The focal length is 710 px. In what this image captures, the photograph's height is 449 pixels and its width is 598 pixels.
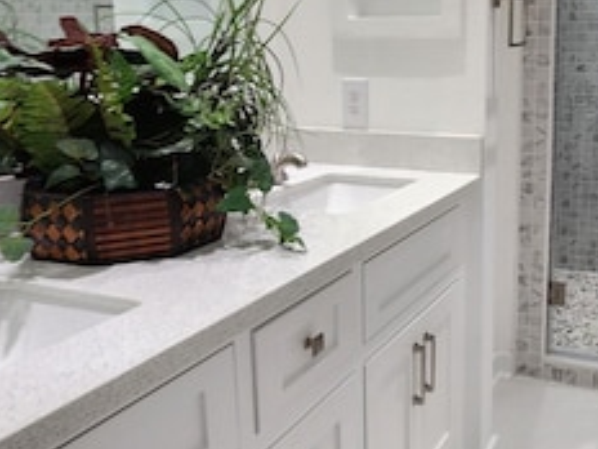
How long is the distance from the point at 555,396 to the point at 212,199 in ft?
5.54

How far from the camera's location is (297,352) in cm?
109

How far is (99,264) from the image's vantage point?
3.72ft

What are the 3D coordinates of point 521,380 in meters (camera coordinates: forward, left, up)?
(2.49, -0.81, -0.57)

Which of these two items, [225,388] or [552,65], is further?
[552,65]

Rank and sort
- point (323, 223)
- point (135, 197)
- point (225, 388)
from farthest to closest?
point (323, 223) > point (135, 197) > point (225, 388)

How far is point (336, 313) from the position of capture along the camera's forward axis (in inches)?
46.7

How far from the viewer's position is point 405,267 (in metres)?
1.42

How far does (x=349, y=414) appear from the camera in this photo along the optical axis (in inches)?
49.9

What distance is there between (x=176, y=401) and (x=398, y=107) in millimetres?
1115

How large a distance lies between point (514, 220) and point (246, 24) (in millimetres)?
1437

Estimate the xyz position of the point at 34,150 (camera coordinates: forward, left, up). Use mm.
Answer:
(1136, 377, 111)

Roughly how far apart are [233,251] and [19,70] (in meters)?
0.46

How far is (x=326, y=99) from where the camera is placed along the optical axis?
189 centimetres

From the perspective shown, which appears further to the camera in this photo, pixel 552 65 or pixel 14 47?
pixel 552 65

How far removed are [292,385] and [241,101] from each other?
1.50 ft

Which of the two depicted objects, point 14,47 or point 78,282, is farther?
point 14,47

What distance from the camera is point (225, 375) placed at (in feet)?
3.10

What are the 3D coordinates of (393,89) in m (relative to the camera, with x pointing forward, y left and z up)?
(1.78, -0.25, 0.34)

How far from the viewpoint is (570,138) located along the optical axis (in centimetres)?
302

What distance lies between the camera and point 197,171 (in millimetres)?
1177

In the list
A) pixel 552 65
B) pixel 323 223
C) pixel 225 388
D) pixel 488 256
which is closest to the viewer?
pixel 225 388

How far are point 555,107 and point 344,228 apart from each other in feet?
4.77
